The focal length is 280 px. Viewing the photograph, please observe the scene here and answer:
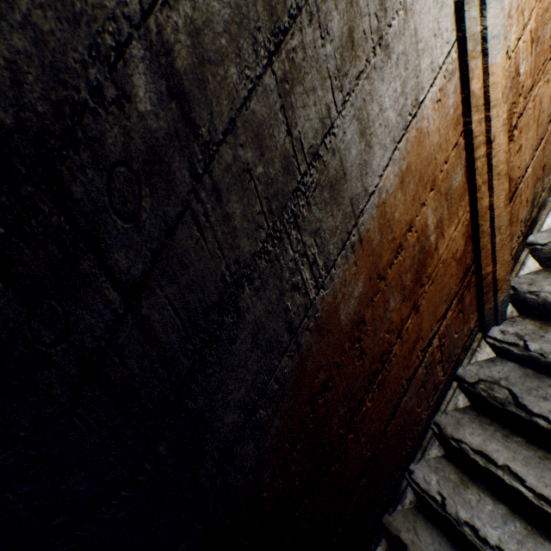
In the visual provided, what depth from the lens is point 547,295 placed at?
4.75 ft

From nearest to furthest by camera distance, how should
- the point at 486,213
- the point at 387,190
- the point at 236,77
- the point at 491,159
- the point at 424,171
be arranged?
the point at 236,77 → the point at 387,190 → the point at 424,171 → the point at 491,159 → the point at 486,213

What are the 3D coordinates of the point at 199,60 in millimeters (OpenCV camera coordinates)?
(-181, -511, 655)

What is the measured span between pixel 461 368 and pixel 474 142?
1183mm

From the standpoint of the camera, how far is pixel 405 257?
47.0 inches

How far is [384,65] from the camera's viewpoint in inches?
37.4

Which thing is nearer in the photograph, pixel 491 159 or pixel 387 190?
pixel 387 190

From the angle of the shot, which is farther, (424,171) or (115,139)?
(424,171)

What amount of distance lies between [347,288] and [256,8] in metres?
0.88

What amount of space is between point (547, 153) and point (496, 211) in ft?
2.12

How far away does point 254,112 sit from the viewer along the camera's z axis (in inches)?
30.4

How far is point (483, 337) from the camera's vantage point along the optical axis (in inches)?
62.4

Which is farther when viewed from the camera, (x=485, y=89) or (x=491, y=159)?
(x=491, y=159)

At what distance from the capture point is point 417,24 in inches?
38.6

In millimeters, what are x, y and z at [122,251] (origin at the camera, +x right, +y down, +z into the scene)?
(-375, -58, 676)

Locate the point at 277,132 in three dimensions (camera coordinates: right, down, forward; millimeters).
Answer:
(6, -427, 821)

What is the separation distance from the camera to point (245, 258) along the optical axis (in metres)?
0.86

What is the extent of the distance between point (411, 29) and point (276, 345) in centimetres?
122

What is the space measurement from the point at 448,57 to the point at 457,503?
1.98 meters

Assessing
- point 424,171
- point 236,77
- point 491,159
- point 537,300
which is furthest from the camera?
point 537,300

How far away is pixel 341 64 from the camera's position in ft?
2.87

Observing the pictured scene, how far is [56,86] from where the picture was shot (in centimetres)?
50

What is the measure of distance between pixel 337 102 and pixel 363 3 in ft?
1.00
